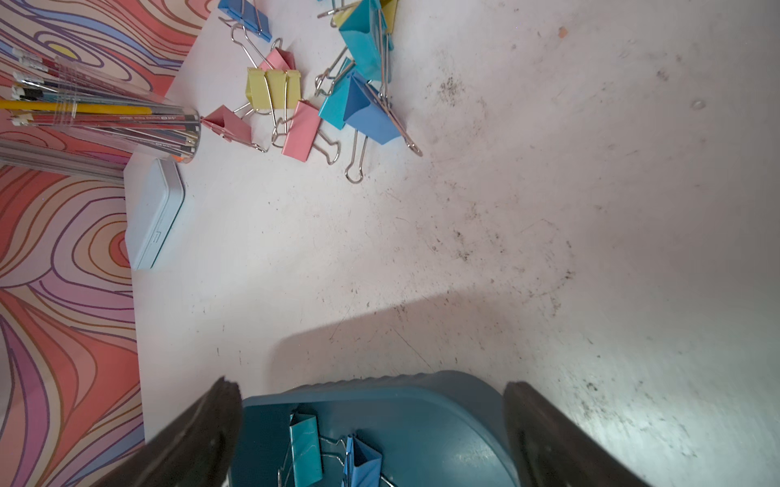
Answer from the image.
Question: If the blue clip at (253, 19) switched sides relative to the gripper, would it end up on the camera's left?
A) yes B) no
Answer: B) no

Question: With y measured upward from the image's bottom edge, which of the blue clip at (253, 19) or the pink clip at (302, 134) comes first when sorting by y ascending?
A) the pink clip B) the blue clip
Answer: A) the pink clip

